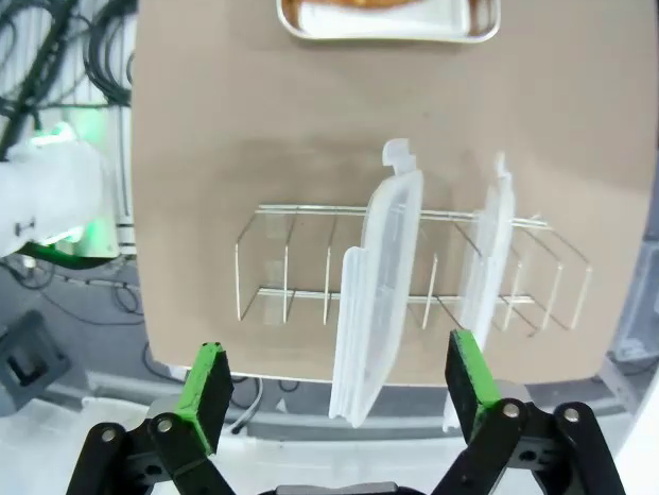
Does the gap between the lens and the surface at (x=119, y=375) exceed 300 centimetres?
No.

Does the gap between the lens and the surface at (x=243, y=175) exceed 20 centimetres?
Yes.

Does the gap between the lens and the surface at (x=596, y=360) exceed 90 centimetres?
No.

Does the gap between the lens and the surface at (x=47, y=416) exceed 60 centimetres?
Yes.

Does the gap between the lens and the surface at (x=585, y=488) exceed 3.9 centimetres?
Yes.

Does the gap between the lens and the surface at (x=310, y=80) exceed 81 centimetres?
No.

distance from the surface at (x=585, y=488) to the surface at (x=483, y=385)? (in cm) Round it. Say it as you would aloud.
Four centimetres.

